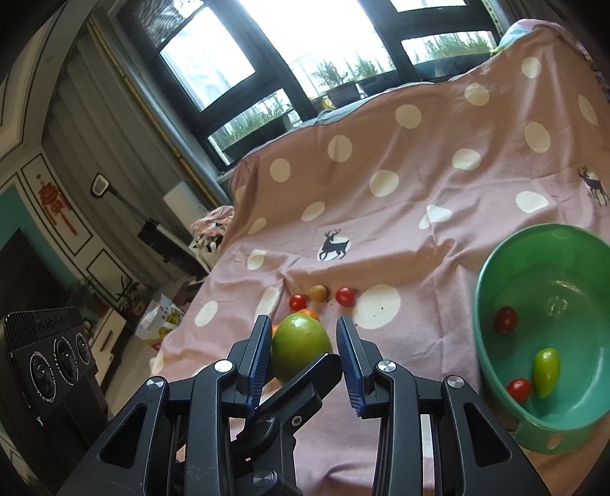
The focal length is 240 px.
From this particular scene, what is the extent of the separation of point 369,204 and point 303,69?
98.8 cm

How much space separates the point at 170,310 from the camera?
970mm

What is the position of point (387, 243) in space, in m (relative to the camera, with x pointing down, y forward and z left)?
(-0.029, 0.359, -0.134)

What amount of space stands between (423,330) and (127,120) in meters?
1.628

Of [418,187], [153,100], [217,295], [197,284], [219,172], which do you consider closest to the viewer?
[418,187]

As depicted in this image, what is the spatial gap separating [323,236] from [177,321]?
0.882 m

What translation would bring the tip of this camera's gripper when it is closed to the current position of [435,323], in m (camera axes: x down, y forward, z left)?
(0.031, 0.097, -0.145)

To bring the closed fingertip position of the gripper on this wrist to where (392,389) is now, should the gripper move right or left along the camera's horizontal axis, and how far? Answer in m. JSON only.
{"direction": "right", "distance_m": 0.027}

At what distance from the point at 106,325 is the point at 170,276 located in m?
0.771

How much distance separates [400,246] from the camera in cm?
31.1

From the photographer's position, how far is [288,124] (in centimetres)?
114.9

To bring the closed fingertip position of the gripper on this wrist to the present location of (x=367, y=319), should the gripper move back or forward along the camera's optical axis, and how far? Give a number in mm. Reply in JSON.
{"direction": "forward", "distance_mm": 162}

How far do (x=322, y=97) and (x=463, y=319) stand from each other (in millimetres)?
1262

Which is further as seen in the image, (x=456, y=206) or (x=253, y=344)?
(x=456, y=206)

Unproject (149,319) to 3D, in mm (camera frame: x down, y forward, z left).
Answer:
(257, 873, 696)

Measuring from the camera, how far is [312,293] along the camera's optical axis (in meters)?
0.355

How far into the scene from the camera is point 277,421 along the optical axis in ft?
0.229

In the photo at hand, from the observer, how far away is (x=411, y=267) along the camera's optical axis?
0.959ft

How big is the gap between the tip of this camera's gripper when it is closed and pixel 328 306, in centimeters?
21.9

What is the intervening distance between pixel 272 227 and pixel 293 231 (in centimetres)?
9.7

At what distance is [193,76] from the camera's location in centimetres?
95.6

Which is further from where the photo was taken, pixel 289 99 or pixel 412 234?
pixel 289 99

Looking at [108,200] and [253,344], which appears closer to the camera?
[253,344]

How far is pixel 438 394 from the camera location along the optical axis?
0.062 metres

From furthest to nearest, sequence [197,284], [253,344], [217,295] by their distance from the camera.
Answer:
[197,284] → [217,295] → [253,344]

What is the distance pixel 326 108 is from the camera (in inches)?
42.49

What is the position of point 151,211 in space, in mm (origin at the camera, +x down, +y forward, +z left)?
(-348, 1352, 1049)
